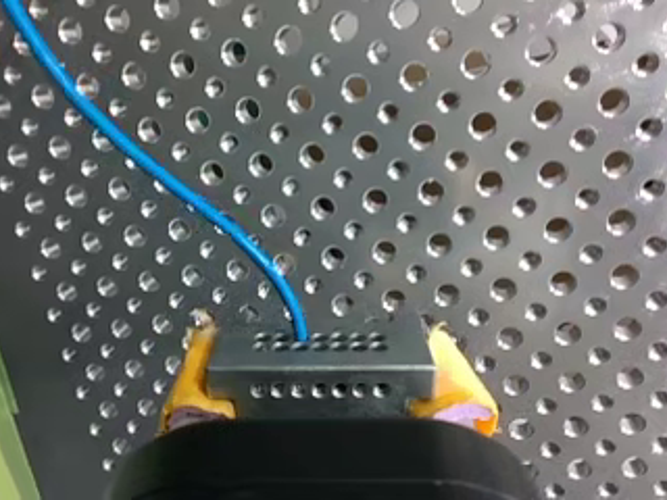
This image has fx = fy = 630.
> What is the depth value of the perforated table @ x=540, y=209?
221 mm
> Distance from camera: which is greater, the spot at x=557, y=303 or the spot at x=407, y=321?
the spot at x=557, y=303
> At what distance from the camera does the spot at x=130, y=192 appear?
248 mm
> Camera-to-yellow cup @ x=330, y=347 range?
not in the image
